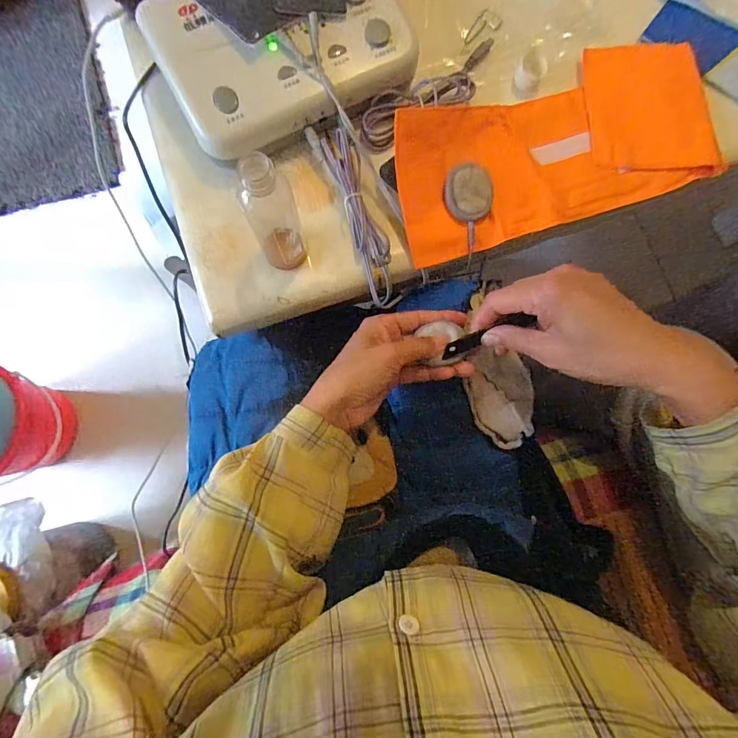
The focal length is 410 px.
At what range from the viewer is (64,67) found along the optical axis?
1117mm

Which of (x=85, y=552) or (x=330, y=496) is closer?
(x=330, y=496)

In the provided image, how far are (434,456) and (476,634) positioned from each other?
21.1 centimetres

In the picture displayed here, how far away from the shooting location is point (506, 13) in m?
0.432

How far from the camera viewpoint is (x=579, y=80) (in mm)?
416

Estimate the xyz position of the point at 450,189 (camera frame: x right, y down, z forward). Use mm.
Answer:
(73, -161, 371)

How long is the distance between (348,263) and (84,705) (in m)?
0.351

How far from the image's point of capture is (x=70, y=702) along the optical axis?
242 millimetres

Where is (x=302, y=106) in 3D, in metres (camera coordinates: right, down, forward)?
(-0.058, -0.231, 0.363)

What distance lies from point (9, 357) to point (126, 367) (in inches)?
10.06

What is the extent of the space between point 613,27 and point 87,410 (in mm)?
1131

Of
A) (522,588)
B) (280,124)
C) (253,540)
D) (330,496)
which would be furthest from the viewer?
(280,124)

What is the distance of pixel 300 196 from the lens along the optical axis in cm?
38.6

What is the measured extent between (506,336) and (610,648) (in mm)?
209

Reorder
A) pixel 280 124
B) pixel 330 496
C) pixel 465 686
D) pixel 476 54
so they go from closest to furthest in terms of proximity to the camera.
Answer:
pixel 465 686, pixel 330 496, pixel 280 124, pixel 476 54

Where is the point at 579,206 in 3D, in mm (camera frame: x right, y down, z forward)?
(201, -155, 395)

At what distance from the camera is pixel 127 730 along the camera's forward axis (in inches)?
8.52

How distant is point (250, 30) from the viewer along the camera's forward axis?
35.1cm

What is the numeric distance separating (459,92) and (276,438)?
36.2 cm

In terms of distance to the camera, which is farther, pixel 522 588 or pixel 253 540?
pixel 253 540

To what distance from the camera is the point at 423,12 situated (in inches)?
16.87

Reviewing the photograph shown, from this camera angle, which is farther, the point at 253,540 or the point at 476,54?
the point at 476,54

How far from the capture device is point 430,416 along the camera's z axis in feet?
1.452
